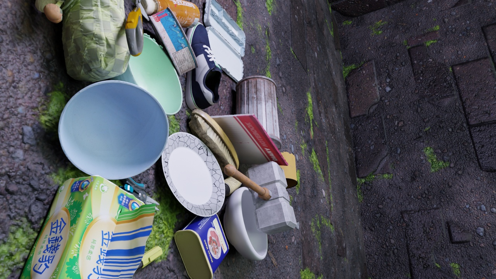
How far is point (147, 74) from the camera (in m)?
0.592
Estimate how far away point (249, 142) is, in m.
0.884
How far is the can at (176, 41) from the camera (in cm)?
72.0
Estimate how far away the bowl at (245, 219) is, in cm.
86.3
